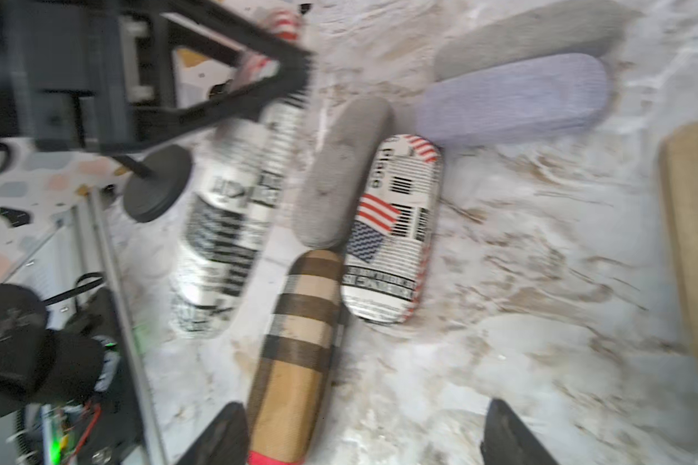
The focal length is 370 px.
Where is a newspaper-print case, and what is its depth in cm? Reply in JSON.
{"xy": [389, 243], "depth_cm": 30.5}
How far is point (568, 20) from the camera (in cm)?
32.7
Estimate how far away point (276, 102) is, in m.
0.170
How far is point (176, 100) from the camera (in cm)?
15.0
